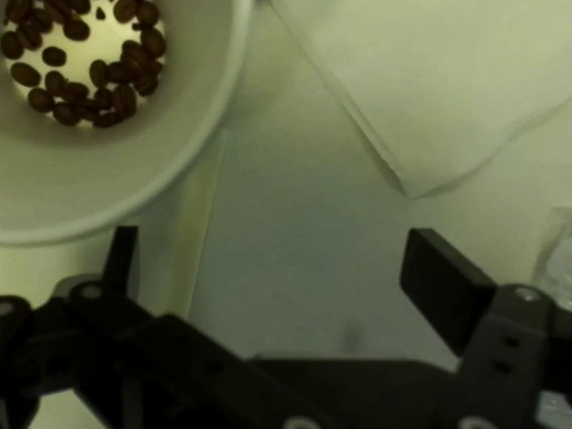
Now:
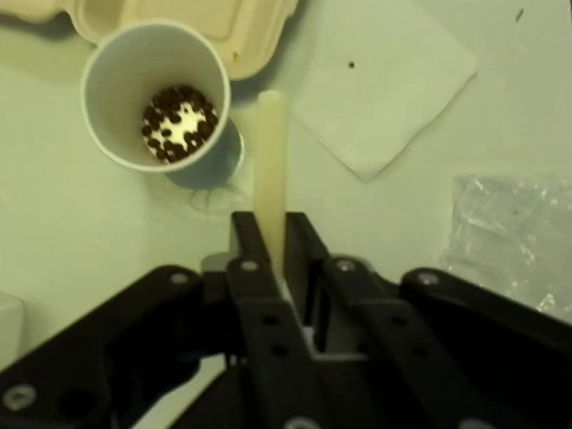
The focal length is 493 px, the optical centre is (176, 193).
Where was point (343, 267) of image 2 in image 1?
on the gripper
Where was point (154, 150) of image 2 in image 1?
[24, 89]
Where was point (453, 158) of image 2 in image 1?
[567, 176]
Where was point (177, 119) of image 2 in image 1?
[79, 30]
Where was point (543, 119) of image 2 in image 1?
out of view
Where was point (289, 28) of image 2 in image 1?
out of view
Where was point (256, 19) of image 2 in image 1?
out of view
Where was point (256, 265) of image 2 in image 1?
on the gripper
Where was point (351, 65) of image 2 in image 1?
out of view
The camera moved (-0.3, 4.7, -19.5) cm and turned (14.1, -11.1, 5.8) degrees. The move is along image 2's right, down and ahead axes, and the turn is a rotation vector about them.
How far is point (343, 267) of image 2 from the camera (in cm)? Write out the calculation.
In image 1: it moves with the camera, so can't triangulate
Estimated depth: about 12.7 cm
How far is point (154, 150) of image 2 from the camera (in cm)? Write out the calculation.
In image 1: (24, 89)
Lens distortion: small
With the camera's turn undone = (24, 89) rotated by (-14.1, 11.1, -5.8) degrees = (123, 224)
Shift in y = 224 - 150 = 74 px
Pixels from centre = 224 - 193 = 31 px
Depth = (focal length * move down - pixels from centre * move ahead) / shift = (493 * 4.7 - 31 * (-19.5)) / 74 = (2317.1 - (-604.5)) / 74 = 2921.6 / 74 = 39.5 cm
